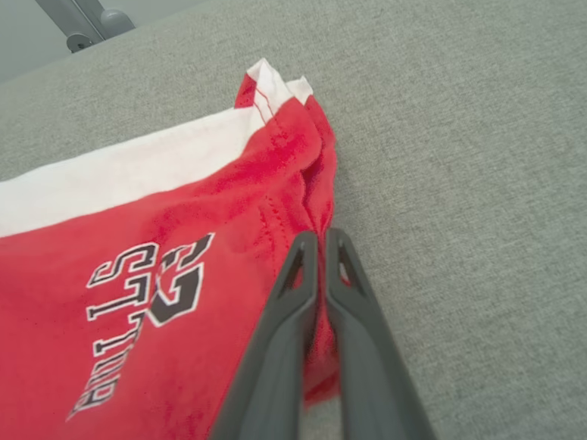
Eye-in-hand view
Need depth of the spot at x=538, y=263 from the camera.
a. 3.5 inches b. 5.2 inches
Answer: b
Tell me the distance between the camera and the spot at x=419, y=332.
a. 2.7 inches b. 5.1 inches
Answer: b
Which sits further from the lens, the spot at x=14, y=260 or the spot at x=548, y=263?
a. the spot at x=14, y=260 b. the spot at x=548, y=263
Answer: a
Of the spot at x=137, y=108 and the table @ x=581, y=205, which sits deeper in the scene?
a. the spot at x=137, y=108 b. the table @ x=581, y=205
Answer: a
